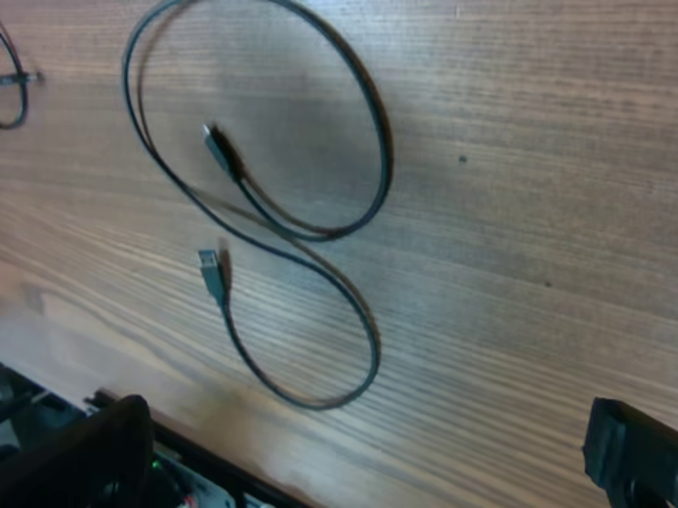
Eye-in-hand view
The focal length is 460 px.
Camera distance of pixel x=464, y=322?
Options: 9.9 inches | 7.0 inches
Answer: 9.9 inches
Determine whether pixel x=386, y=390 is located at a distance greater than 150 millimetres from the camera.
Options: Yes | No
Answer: Yes
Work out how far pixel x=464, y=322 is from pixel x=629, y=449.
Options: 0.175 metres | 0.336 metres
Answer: 0.175 metres
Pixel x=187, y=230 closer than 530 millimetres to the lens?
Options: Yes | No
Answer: Yes
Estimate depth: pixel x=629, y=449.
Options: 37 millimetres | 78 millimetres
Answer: 78 millimetres
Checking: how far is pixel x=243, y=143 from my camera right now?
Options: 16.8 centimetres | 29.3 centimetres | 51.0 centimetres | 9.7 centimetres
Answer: 29.3 centimetres
